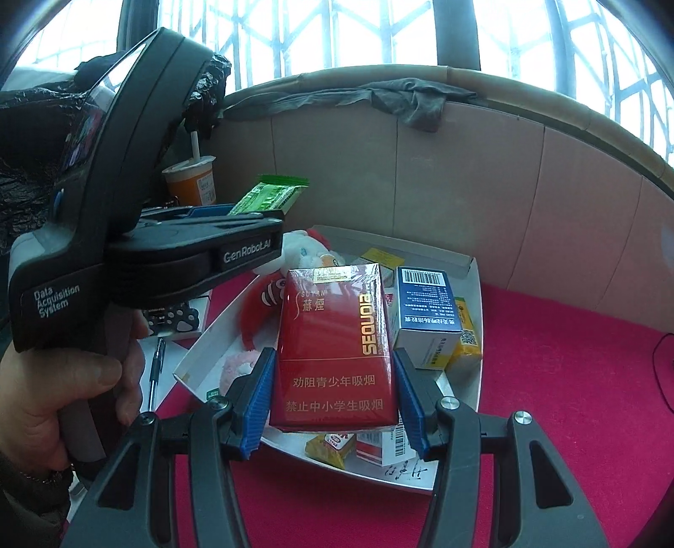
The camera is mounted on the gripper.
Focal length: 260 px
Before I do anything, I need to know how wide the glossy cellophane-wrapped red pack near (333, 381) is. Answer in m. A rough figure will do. 0.05 meters
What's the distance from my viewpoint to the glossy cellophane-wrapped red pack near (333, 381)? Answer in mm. 101 millimeters
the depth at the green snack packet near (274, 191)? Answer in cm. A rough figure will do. 20 centimeters
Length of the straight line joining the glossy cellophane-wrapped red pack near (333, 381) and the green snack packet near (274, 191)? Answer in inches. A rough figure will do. 6 inches
